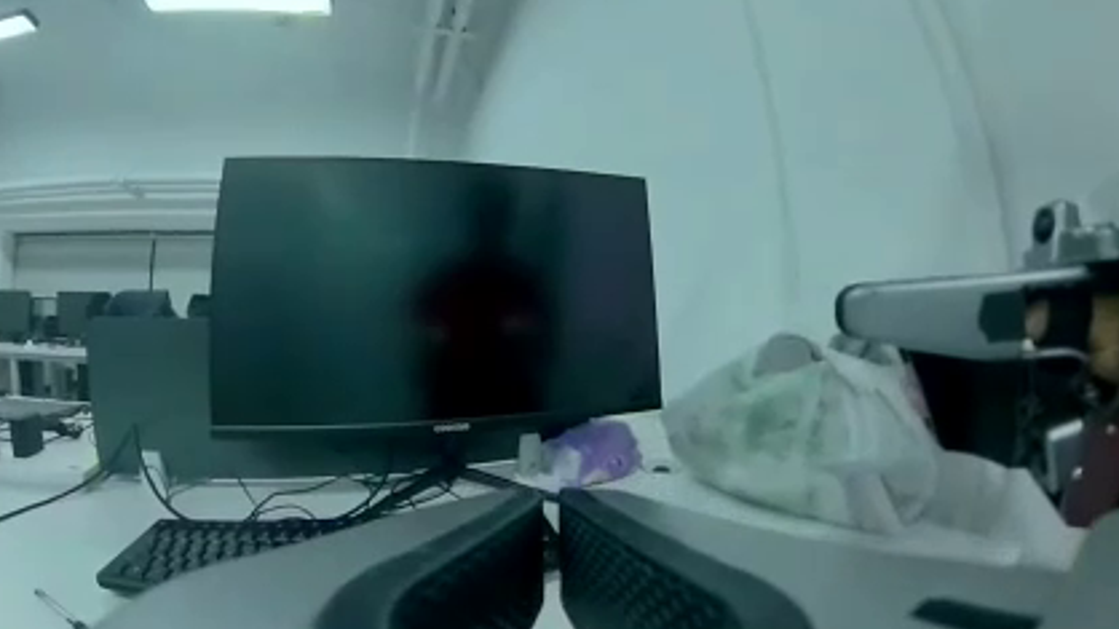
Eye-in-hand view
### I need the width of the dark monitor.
About 0.351 meters

